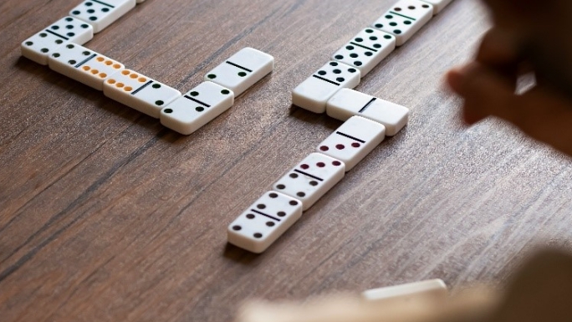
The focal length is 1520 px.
The double-blank domino seen at (368, 109): how long, in millimetres?
49 mm
